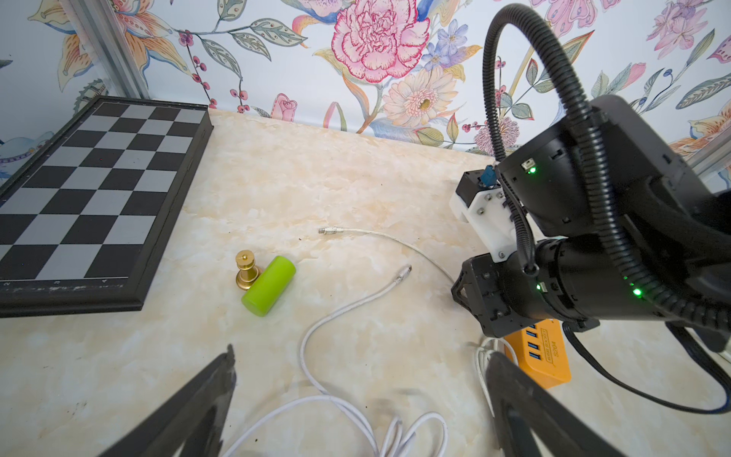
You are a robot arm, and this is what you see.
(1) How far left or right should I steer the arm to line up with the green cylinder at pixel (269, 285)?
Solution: That's 9.7 cm to the left.
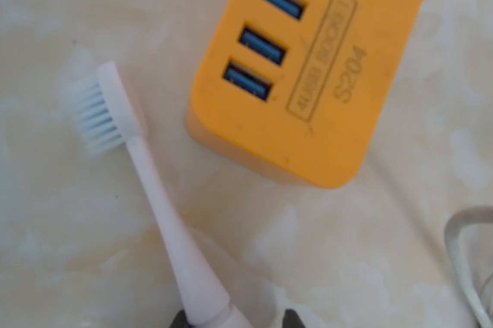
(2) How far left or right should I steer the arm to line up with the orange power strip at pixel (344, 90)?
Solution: That's 2.8 cm to the right.
